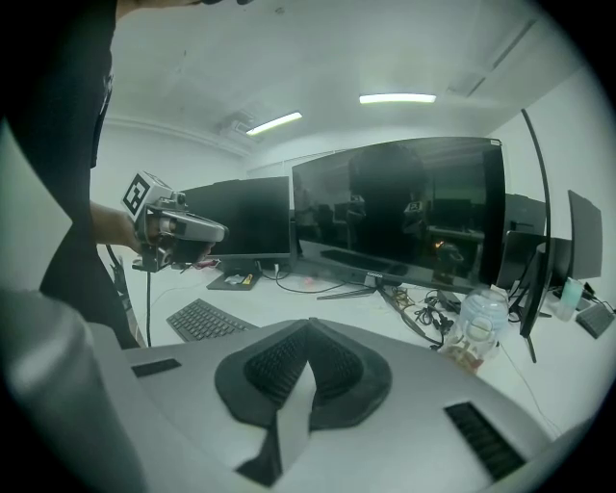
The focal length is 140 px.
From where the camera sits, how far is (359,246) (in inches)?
16.18

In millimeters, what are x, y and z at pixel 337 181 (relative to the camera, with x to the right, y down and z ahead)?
(84, -196, 406)

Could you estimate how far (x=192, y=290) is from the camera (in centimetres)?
52.2

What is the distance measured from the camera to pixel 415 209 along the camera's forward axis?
296 millimetres

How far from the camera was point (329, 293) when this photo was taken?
0.515m

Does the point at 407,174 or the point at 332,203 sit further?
the point at 332,203

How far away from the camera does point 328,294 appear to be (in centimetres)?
50.8

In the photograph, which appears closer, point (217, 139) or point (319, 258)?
point (319, 258)

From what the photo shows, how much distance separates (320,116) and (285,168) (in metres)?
1.450

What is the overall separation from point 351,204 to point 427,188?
0.657 feet

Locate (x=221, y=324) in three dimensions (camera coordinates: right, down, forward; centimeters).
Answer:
(-22.2, 19.8, 31.2)

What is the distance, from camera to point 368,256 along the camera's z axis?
1.313ft

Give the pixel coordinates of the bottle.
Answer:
[475, 332]

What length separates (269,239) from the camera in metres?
0.557

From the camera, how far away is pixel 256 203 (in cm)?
54.9

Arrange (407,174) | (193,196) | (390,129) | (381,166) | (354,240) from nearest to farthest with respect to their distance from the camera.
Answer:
1. (407,174)
2. (381,166)
3. (354,240)
4. (193,196)
5. (390,129)

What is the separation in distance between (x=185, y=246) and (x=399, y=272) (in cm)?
46.6

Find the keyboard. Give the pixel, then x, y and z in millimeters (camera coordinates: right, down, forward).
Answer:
[206,319], at (-281, 197, 326)

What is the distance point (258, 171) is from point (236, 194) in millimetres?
3497
